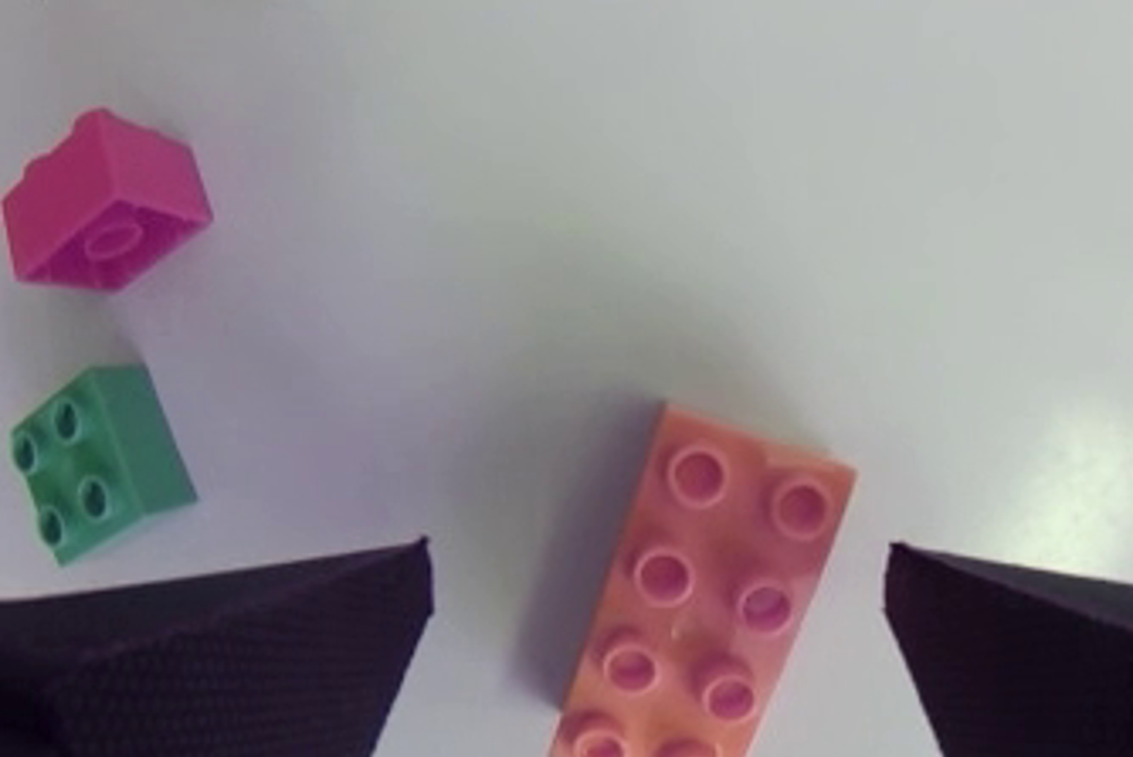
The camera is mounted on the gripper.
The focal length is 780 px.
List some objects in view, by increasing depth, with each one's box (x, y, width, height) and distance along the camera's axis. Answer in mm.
- pink toy brick: [3, 109, 207, 183]; 104 mm
- green toy brick: [10, 363, 187, 201]; 117 mm

